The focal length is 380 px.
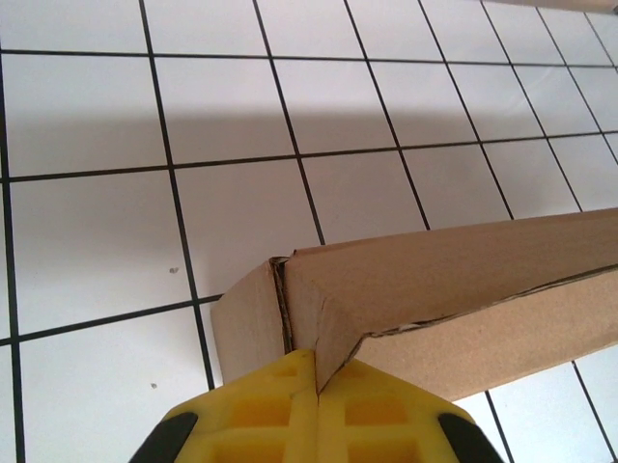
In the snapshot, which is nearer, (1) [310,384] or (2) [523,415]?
(1) [310,384]

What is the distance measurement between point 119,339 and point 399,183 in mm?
247

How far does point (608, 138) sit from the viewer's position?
0.462 meters

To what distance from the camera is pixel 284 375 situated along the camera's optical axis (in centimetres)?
7.9

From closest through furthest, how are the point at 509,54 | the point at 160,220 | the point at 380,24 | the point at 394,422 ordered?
the point at 394,422 < the point at 160,220 < the point at 380,24 < the point at 509,54

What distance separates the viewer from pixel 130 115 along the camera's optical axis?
0.916ft

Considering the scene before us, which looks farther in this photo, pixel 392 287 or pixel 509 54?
pixel 509 54

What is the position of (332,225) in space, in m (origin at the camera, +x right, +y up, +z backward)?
(0.020, 0.007, -0.301)

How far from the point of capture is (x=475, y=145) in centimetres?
38.3

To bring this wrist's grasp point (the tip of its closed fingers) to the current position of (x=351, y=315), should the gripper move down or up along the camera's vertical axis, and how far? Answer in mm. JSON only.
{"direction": "up", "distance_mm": 19}

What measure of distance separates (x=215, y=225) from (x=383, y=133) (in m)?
0.178

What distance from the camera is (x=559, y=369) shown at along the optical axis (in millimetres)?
322

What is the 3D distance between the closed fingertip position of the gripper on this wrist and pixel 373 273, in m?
0.029

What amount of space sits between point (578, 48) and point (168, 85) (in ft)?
1.756

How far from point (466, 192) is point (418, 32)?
19.3 cm

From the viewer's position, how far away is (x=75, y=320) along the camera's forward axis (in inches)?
8.87

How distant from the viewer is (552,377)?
31.7cm

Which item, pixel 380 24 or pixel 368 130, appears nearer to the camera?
pixel 368 130

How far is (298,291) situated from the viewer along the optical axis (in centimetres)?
9.8

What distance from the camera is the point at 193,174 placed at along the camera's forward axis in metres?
0.279

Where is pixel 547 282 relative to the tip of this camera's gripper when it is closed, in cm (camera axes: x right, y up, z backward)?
(6.0, 2.2, -0.3)

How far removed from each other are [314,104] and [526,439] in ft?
1.050

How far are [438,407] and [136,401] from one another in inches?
8.22

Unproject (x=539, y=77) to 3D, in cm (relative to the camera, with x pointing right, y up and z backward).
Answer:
(28.1, 18.9, -45.8)

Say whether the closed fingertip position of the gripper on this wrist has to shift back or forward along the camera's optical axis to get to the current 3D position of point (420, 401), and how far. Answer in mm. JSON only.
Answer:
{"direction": "back", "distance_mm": 26}

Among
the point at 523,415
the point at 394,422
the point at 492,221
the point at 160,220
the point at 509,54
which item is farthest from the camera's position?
the point at 509,54

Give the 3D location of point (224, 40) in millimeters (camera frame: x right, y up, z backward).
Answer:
(-72, 168, -329)
